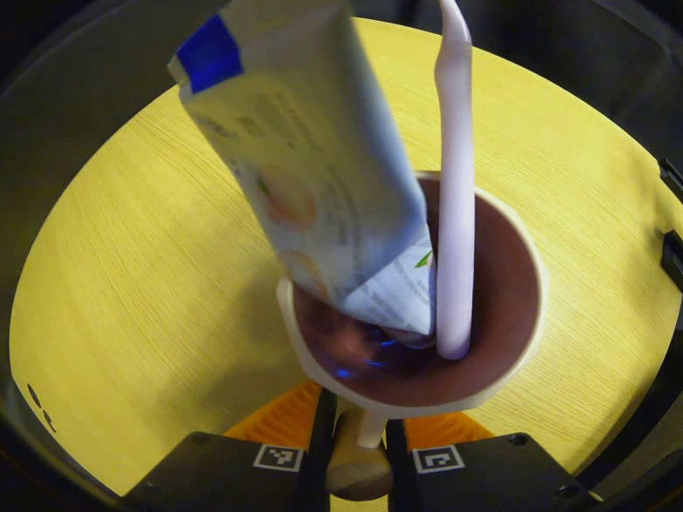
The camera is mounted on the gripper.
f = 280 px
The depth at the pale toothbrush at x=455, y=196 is 72 mm.
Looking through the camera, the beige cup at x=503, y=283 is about 83 mm away.
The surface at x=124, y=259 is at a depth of 188 mm.
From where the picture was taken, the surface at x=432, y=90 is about 231 mm away.
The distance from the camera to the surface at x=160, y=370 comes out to 161 mm.
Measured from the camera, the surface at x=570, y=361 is 149 mm away.
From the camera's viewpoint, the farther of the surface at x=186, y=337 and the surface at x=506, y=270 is the surface at x=186, y=337.
